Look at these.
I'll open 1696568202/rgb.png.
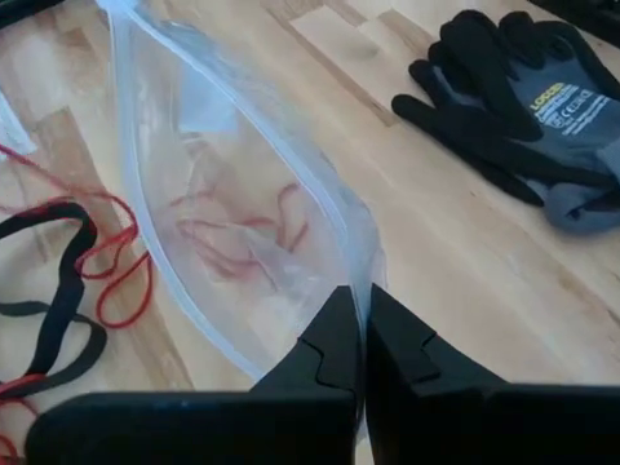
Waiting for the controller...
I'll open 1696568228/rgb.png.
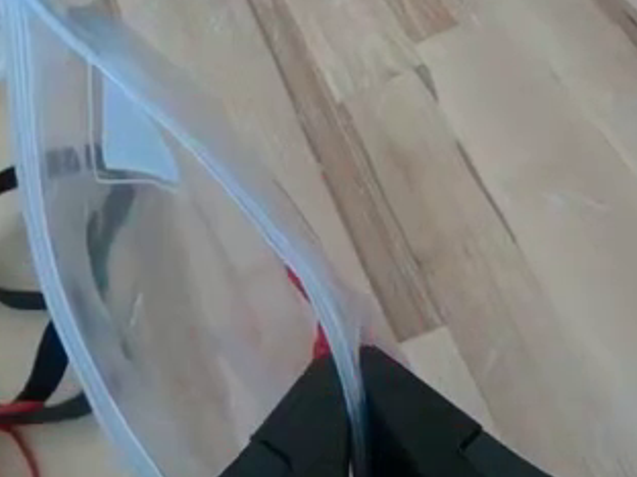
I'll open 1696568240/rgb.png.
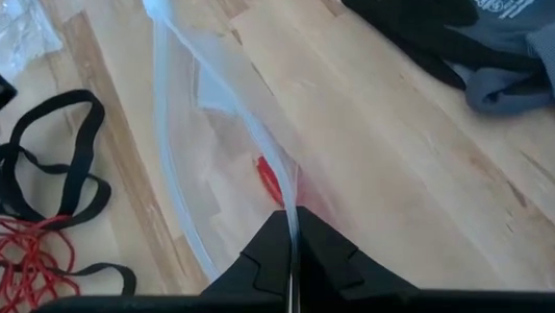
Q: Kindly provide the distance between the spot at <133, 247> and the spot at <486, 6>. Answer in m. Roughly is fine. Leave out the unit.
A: 0.32
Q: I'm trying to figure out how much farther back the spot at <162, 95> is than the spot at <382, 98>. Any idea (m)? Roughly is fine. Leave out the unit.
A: 0.05
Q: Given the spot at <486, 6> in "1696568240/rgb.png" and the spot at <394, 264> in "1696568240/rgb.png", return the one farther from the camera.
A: spot at <486, 6> in "1696568240/rgb.png"
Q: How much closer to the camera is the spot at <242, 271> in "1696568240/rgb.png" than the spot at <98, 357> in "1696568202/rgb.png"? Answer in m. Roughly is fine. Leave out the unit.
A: 0.19
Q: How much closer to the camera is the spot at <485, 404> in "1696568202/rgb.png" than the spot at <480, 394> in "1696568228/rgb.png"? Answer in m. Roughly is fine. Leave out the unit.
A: 0.19
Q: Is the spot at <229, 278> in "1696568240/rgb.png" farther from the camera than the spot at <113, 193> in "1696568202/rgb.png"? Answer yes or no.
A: no
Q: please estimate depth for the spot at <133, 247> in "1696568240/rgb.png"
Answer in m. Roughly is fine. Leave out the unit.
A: 0.26
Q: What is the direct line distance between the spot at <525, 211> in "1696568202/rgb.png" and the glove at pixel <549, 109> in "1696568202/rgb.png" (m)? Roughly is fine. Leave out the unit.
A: 0.08
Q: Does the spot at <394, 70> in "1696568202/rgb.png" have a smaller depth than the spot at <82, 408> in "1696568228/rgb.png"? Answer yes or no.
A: no
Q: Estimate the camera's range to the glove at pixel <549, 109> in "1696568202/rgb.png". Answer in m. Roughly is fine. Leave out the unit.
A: 0.29
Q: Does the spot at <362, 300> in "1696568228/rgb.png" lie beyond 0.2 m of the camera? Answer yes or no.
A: yes
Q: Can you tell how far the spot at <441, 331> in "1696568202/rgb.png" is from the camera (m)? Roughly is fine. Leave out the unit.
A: 0.24
